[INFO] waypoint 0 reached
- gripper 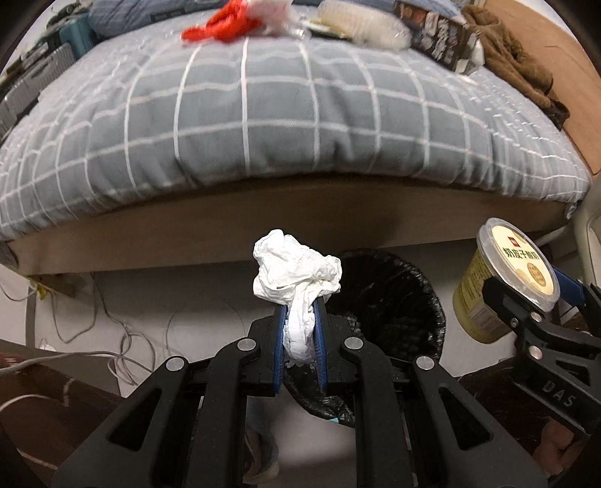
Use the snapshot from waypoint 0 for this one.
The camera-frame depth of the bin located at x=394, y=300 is 407 millimetres.
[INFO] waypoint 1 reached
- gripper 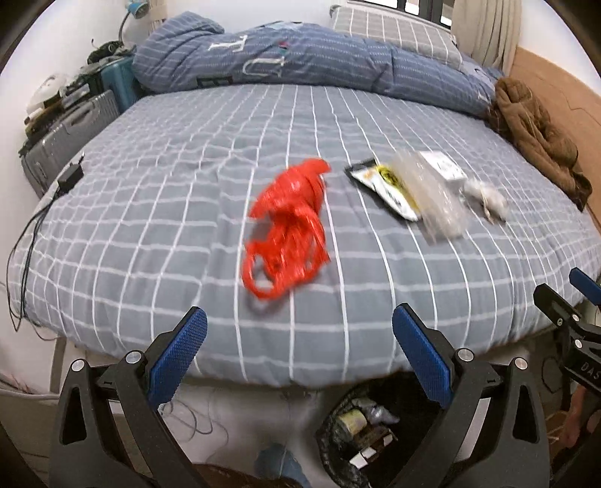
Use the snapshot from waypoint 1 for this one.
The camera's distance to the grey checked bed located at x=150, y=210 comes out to 256 millimetres.
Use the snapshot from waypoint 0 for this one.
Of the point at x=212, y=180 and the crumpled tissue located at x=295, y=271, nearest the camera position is the crumpled tissue located at x=295, y=271.
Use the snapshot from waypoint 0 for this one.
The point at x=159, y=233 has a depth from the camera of 244 millimetres.
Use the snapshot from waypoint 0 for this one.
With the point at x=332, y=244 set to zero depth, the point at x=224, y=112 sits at -214 millimetres.
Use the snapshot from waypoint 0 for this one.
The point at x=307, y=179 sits 206 millimetres from the camera.
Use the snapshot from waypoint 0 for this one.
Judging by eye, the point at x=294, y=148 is 146 millimetres from the camera.
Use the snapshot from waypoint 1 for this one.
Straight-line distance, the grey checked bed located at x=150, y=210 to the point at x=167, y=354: 252 millimetres.
